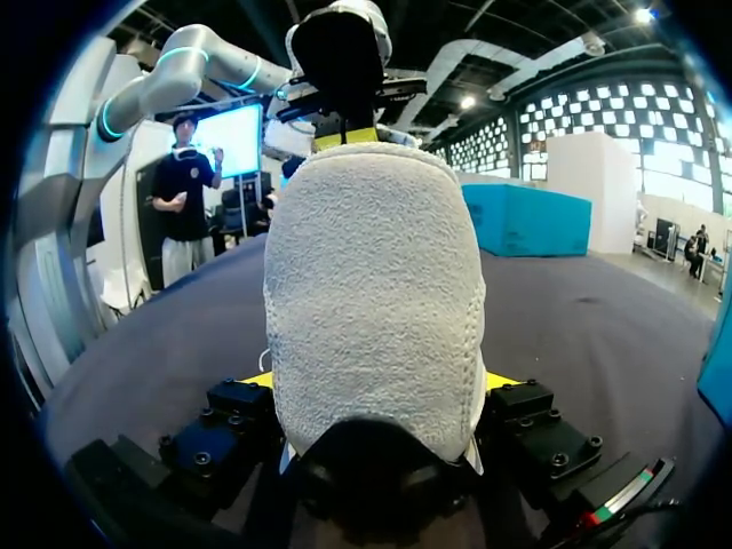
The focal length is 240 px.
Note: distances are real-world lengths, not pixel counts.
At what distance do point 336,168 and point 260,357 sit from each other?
16.1 cm

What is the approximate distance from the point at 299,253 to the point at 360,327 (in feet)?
0.085

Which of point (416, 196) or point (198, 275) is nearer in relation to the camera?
point (416, 196)

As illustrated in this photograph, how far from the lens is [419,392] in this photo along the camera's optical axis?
5.4 centimetres

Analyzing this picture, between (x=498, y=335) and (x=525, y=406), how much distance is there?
0.135m

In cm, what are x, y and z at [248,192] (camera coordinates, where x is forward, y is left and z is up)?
(338.2, 221.7, 147.0)

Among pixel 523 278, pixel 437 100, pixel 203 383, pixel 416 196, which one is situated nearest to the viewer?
pixel 416 196

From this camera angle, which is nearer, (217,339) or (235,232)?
(217,339)

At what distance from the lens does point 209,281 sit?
34.0 cm

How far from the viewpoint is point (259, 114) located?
4.825 feet

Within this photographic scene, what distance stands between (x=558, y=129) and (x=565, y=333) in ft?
19.799

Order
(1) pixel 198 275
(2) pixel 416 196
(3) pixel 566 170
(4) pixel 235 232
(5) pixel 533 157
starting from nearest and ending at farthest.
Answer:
1. (2) pixel 416 196
2. (1) pixel 198 275
3. (4) pixel 235 232
4. (3) pixel 566 170
5. (5) pixel 533 157

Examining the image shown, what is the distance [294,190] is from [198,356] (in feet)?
0.616

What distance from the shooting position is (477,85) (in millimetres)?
4120

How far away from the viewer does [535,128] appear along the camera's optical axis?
4015 millimetres

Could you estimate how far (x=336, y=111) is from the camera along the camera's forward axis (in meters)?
0.157

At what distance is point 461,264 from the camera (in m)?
0.062

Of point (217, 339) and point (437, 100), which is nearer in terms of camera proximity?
point (217, 339)

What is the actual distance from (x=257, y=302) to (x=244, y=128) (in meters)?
2.053

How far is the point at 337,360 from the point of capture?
5.5cm

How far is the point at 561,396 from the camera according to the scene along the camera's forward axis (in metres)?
0.110

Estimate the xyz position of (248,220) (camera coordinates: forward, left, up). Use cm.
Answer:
(318.5, 202.4, 92.4)

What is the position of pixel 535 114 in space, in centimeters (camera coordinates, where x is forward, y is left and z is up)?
(385.0, -369.2, 398.4)
